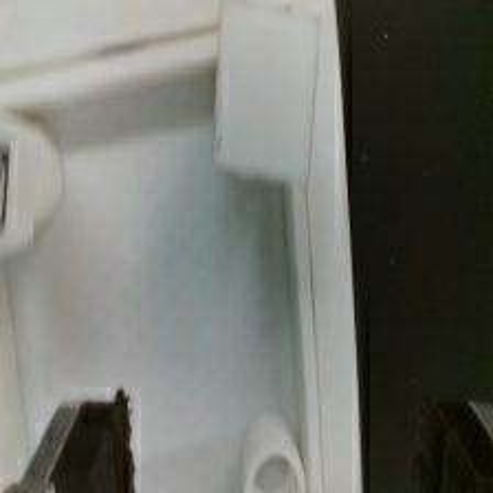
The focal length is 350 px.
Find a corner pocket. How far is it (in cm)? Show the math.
Pixel: (269, 458)
Edges: (243, 453), (298, 453)
Apparent size = 298 - 243 = 55 px
True size: about 3.1 cm
Distance = focal length * true size / apparent size = 350 * 3.1 / 55 = 19.7 cm
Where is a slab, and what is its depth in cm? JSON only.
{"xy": [155, 287], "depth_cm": 19.4}
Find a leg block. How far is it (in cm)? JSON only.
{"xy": [276, 89], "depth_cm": 11.0}
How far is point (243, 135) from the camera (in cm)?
11.0
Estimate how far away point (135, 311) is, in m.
0.19
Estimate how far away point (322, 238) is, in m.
0.17
